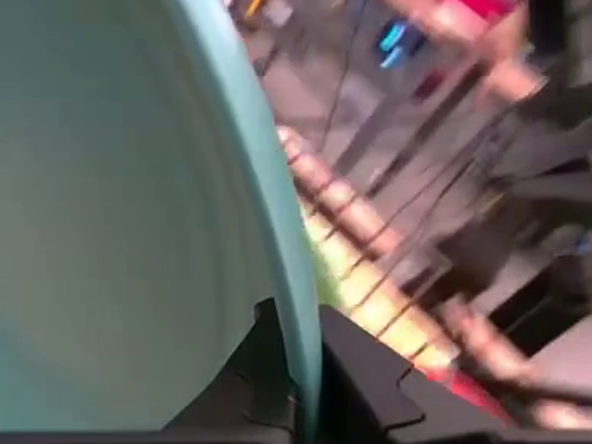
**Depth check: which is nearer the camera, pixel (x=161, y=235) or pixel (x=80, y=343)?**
pixel (x=161, y=235)

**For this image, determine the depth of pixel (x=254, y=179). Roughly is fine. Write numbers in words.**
seven centimetres

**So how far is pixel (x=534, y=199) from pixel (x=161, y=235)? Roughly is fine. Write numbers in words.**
twenty centimetres

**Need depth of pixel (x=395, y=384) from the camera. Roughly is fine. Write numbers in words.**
seven centimetres

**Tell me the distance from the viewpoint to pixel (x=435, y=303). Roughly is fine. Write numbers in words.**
seventy-six centimetres

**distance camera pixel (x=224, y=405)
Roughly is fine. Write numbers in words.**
six centimetres

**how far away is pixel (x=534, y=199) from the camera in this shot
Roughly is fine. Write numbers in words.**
twenty-six centimetres

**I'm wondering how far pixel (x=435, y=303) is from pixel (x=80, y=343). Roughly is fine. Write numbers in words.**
sixty-seven centimetres

